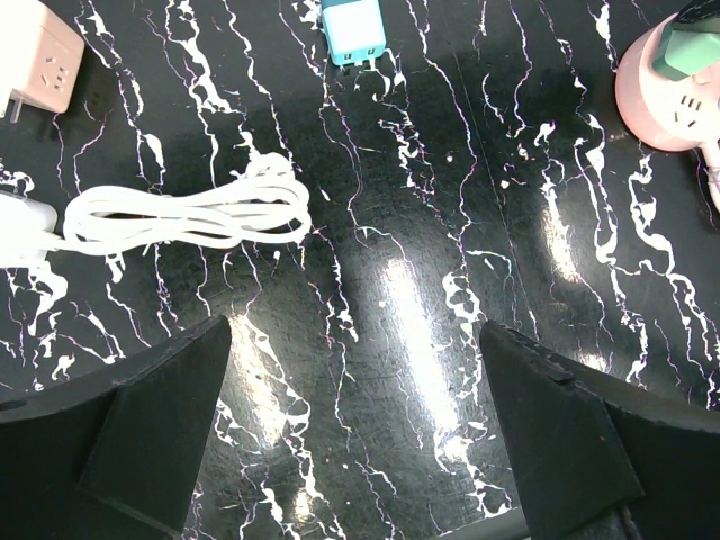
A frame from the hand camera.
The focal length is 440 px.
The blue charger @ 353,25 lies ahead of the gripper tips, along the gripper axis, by 0.257 m.
